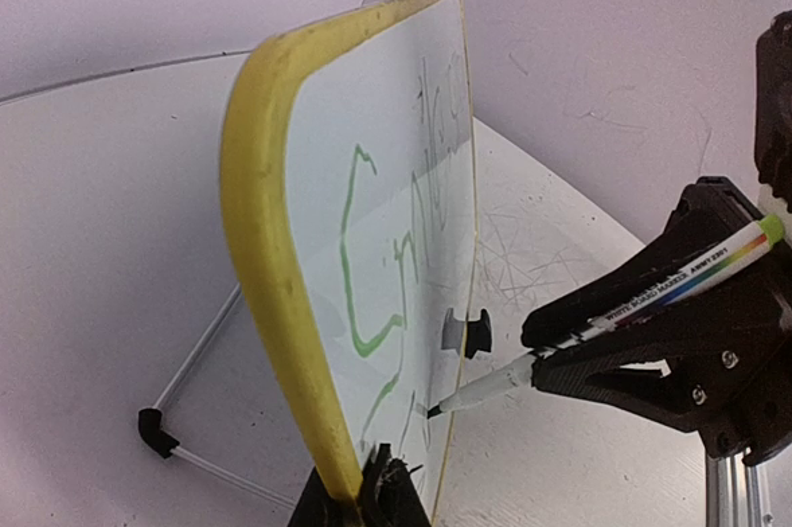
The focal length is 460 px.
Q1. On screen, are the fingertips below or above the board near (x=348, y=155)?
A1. below

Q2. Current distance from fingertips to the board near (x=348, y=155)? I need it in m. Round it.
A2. around 0.07 metres

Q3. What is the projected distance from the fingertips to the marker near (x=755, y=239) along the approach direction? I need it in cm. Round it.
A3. around 3 centimetres

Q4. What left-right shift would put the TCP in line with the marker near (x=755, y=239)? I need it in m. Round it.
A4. right: 0.11 metres

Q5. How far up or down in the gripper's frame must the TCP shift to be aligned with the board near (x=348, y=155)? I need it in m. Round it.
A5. up: 0.07 metres

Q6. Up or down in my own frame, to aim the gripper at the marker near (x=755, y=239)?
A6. up

